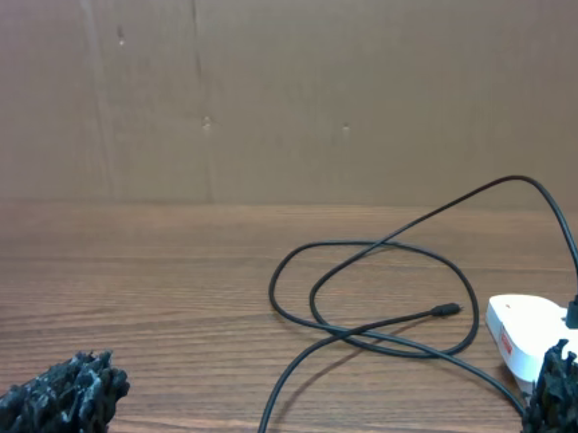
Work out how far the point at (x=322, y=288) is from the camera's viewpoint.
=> Around 0.444 meters
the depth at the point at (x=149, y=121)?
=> Around 0.619 meters
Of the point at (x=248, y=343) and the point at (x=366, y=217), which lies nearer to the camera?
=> The point at (x=248, y=343)
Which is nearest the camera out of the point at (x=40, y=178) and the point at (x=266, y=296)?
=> The point at (x=266, y=296)
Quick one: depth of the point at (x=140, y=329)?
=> Around 0.400 meters
